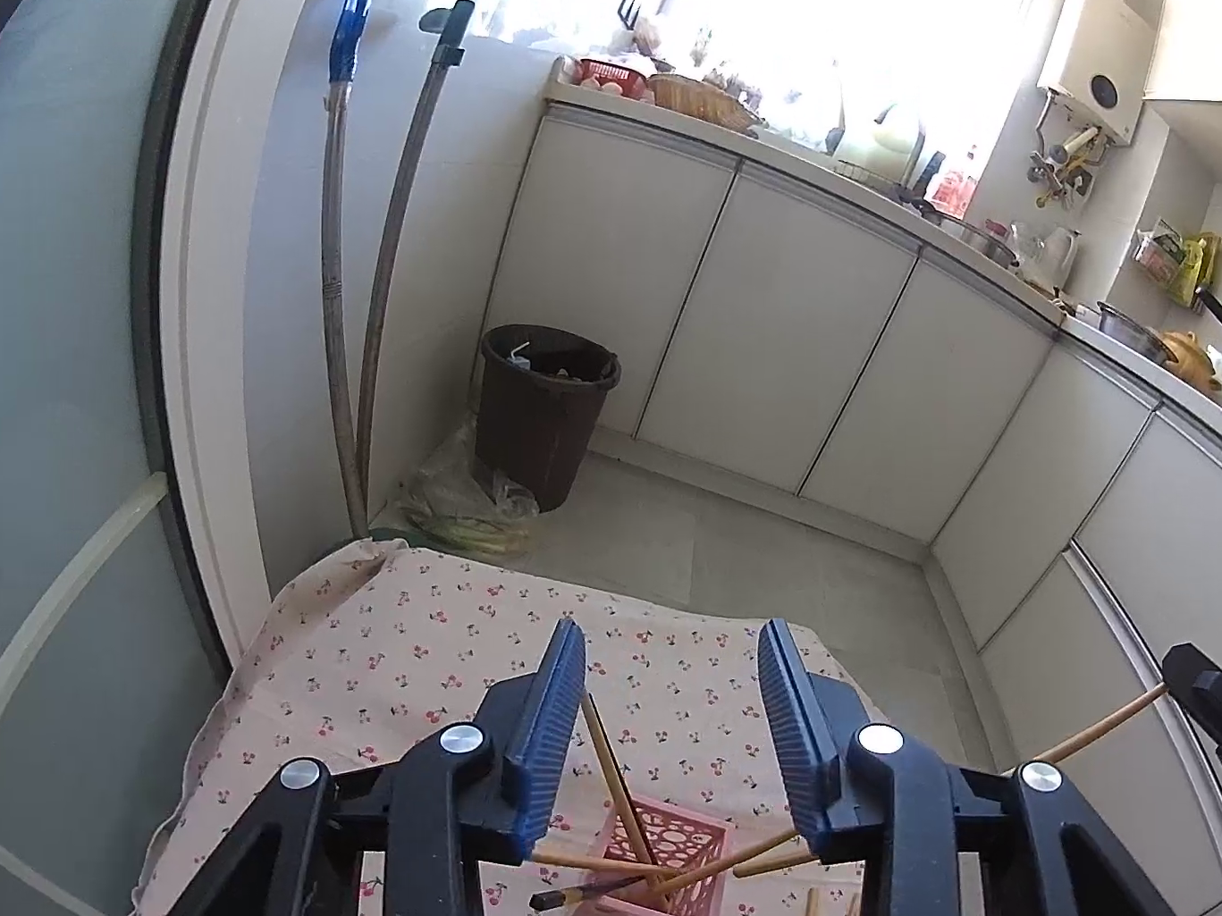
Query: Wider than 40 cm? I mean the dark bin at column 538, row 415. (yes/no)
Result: no
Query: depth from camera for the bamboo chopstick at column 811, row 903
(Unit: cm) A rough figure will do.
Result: 34 cm
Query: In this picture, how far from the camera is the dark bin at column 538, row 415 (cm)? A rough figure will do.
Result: 90 cm
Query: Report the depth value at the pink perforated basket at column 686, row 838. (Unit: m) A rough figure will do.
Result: 0.30 m
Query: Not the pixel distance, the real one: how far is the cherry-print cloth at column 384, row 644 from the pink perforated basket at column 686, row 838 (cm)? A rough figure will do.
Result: 30 cm
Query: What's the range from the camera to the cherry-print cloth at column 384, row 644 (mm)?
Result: 417 mm
